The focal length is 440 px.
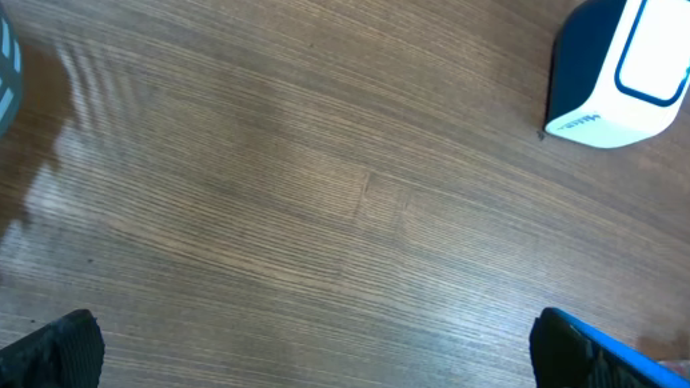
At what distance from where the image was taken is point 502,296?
36.9 centimetres

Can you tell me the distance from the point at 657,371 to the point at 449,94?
0.317 metres

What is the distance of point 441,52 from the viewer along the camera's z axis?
365 mm

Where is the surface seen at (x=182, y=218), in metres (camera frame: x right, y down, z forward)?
(-0.109, 0.016, 0.284)

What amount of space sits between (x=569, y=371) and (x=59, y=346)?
0.316 feet

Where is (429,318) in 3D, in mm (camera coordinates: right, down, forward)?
(65, 96, 344)

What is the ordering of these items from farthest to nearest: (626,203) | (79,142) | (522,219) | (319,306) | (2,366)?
1. (626,203)
2. (522,219)
3. (319,306)
4. (79,142)
5. (2,366)

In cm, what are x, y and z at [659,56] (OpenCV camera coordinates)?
(24.5, -10.8, 34.7)

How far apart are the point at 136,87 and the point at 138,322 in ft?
0.503

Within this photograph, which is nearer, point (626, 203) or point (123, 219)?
point (123, 219)

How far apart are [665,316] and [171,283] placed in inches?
17.79

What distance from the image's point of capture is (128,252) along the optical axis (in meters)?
0.271

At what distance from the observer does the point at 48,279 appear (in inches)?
10.00

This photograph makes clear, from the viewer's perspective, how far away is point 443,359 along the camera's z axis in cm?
34.6

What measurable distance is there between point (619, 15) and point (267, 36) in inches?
10.53

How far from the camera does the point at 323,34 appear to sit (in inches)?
12.95

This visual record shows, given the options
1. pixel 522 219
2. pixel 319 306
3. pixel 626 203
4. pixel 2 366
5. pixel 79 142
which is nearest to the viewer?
pixel 2 366

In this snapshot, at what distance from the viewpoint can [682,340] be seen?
440 millimetres

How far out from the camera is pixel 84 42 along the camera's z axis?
0.882ft

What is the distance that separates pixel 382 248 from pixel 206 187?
13.8 cm

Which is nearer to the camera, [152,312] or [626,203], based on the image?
[152,312]

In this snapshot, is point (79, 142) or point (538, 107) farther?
point (538, 107)

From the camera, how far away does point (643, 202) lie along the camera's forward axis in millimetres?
435
